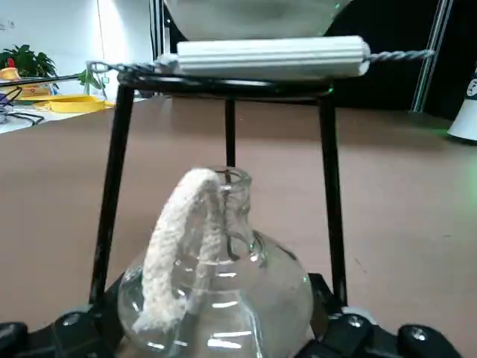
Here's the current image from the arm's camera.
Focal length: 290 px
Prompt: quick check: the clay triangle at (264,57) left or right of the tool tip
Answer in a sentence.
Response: Compared with the jaws, the clay triangle at (264,57) is off to the right.

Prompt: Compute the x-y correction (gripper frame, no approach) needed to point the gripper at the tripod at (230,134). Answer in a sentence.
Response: It's 1 mm to the right and 78 mm up in the gripper's frame.

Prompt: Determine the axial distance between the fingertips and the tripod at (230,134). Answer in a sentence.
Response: The approach-axis offset between the TCP and the tripod at (230,134) is 56 mm.

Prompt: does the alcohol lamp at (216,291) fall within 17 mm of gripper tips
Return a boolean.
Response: false

